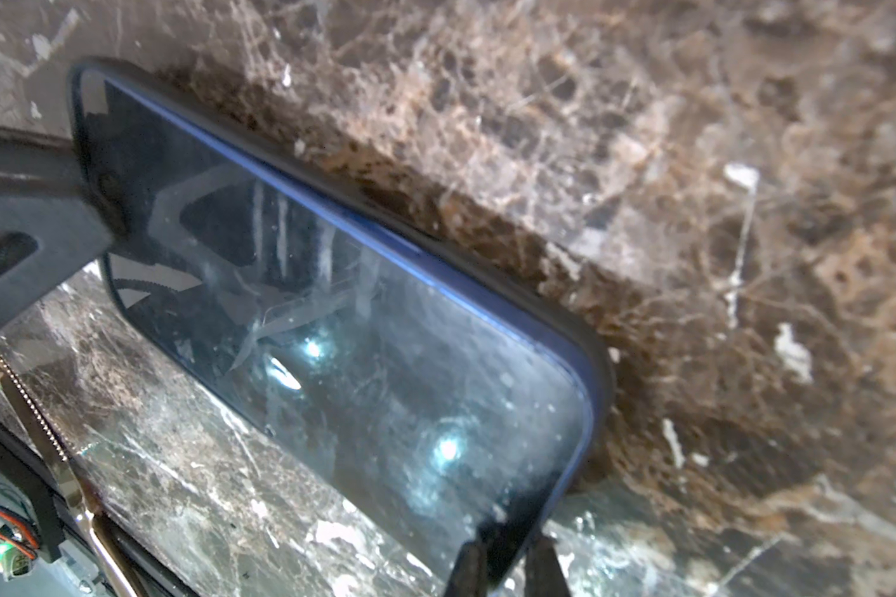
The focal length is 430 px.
fingertip move to the phone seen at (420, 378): Left: 1.6 cm, then up: 3.9 cm, then forward: 0.9 cm.
